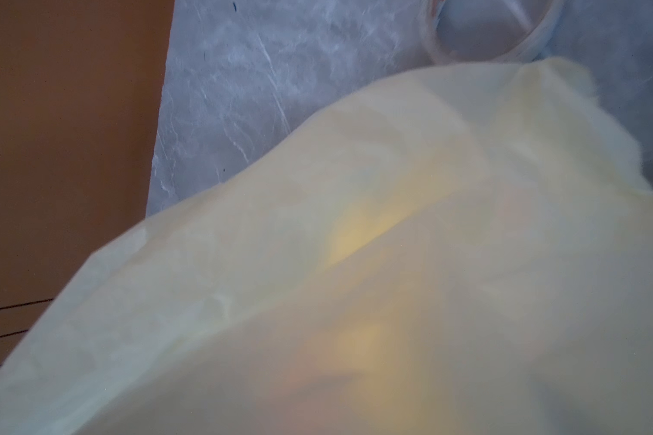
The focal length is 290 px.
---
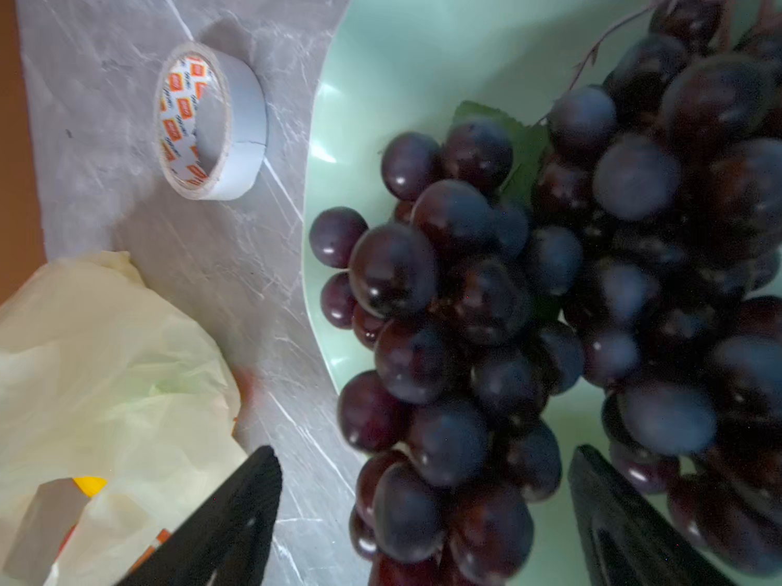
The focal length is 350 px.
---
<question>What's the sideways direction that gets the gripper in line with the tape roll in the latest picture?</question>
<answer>left</answer>
